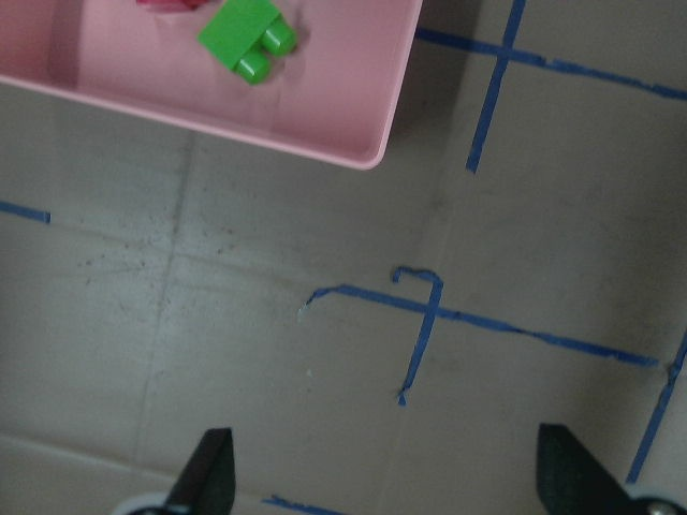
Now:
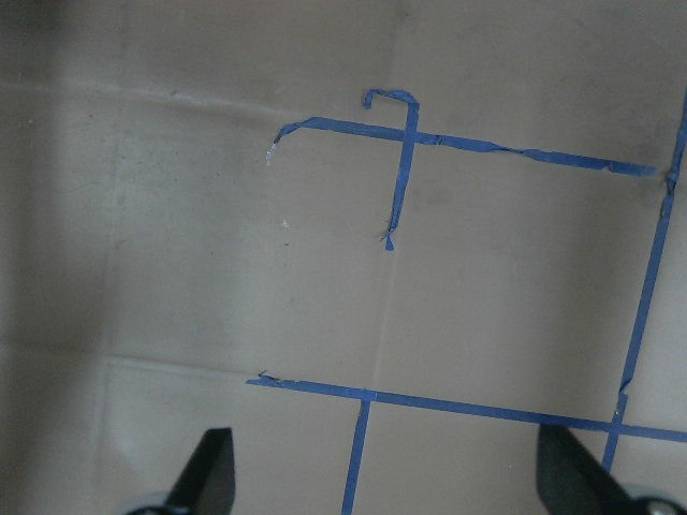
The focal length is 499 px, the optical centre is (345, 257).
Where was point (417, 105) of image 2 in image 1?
[441, 284]
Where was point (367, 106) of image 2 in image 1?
[395, 281]
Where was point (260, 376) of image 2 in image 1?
[273, 497]
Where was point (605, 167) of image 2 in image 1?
[612, 356]
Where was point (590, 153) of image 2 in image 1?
[599, 342]
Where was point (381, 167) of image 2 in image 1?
[402, 334]
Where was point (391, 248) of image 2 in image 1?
[403, 404]
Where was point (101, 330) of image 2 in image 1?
[137, 444]
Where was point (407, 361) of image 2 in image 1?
[408, 501]
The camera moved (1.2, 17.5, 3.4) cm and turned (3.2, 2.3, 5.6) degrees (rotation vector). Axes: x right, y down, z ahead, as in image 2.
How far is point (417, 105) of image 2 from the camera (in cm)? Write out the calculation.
Match in image 1: (441, 284)
Lens distortion: small
Corrected for the turn = (441, 284) rotated by (-3.2, -2.3, -5.6) degrees = (424, 303)
Parallax in y = 303 - 105 = 198 px
Pixels from centre = 303 - 257 = 46 px
Depth = (focal length * move down - pixels from centre * move ahead) / parallax = (499 * 17.5 - 46 * 3.4) / 198 = (8732.5 - 156.4) / 198 = 8576.1 / 198 = 43.3 cm
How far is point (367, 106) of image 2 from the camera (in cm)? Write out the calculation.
Match in image 1: (395, 281)
Lens distortion: small
Corrected for the turn = (395, 281) rotated by (-3.2, -2.3, -5.6) degrees = (378, 305)
Parallax in y = 305 - 106 = 199 px
Pixels from centre = 305 - 257 = 48 px
Depth = (focal length * move down - pixels from centre * move ahead) / parallax = (499 * 17.5 - 48 * 3.4) / 199 = (8732.5 - 163.2) / 199 = 8569.3 / 199 = 43.1 cm
